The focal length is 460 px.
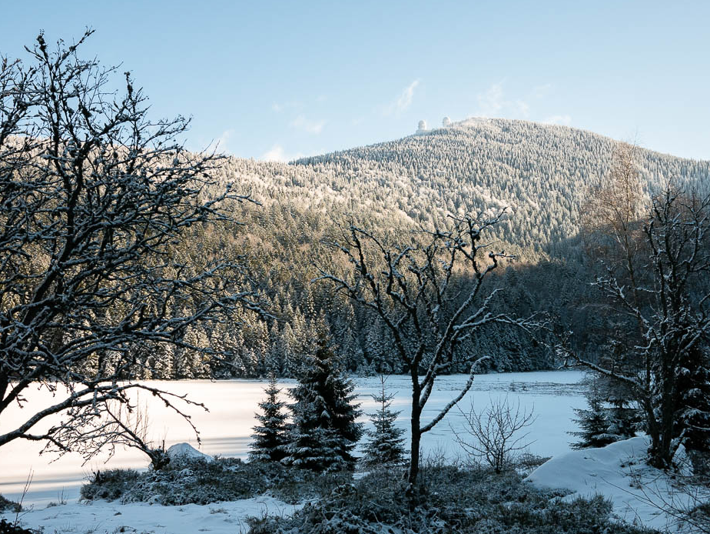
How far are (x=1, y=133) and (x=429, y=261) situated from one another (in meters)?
5.12

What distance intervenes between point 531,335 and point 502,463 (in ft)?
25.4

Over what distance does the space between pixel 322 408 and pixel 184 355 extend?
430 inches

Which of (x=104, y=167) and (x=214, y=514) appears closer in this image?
(x=104, y=167)

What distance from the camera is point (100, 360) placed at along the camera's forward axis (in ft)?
15.5

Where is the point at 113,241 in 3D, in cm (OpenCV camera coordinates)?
(-293, -30, 559)

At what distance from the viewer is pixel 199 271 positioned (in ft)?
19.0

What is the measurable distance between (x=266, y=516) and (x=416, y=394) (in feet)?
8.79

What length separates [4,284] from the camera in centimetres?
505

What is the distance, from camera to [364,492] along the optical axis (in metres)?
6.51

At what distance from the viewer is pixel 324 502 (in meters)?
6.34

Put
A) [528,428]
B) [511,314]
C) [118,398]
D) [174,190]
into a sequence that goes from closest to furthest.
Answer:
[118,398] → [174,190] → [511,314] → [528,428]

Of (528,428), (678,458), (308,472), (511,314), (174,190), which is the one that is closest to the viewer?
(174,190)

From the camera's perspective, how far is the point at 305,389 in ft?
52.9

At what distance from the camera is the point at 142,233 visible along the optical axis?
17.1 ft

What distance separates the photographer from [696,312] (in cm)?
1010

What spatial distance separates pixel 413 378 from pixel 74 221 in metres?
4.62

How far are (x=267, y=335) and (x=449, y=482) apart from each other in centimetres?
6548

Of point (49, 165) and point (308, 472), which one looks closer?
point (49, 165)

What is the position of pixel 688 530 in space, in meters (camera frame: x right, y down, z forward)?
(3.64, 2.87, 5.12)

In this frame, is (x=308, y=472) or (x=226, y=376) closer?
(x=308, y=472)

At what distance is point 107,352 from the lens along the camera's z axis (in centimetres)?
518

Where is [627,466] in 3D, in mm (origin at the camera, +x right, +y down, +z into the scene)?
(5280, 3867, 9062)
